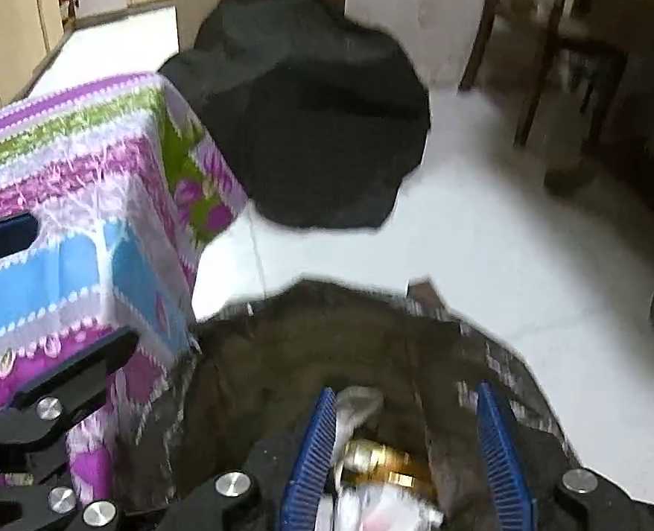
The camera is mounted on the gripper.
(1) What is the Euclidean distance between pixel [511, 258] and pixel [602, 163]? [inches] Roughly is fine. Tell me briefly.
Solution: Approximately 14 inches.
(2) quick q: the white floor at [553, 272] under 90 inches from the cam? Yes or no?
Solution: yes
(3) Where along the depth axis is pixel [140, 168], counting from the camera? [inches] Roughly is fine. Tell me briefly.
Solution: It's roughly 14 inches from the lens.
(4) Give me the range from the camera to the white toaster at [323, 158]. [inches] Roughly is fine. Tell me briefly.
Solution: This photo doesn't show any white toaster.
